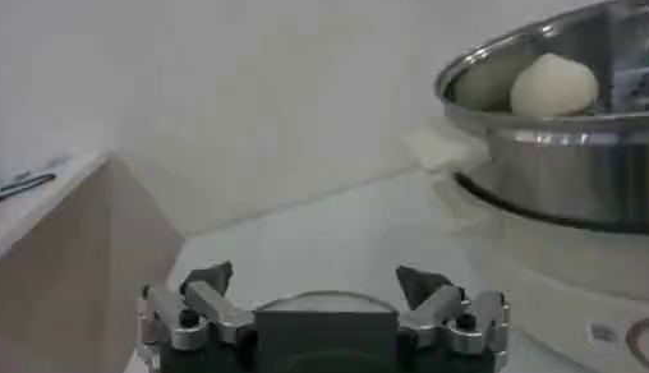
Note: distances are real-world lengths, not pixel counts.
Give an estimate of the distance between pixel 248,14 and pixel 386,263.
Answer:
Around 41.9 centimetres.
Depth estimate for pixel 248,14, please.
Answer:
Estimated at 63.0 centimetres.
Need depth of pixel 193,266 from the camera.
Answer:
Its depth is about 68.2 centimetres.
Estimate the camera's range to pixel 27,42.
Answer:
64.6 centimetres, roughly.
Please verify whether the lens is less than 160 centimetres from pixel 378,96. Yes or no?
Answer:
yes
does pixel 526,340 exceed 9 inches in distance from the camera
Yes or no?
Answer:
yes
